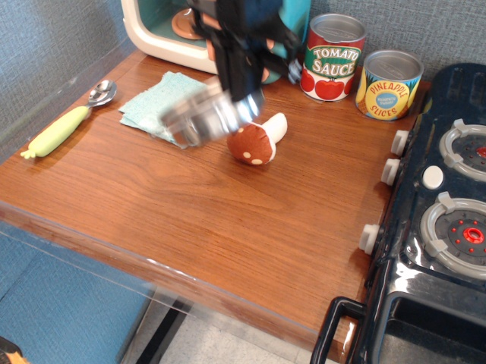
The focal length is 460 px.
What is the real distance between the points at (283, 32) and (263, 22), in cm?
2.0
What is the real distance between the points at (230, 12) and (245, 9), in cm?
1.4
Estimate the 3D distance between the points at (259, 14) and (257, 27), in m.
0.01
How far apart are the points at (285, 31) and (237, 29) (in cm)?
3.4
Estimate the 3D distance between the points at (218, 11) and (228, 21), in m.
0.01
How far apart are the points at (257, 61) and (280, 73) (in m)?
0.02
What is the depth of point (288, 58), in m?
0.32
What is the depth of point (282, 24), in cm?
32.7
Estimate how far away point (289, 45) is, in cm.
31.1
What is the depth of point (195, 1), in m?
0.36
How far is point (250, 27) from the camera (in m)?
0.33
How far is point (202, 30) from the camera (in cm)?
36.6
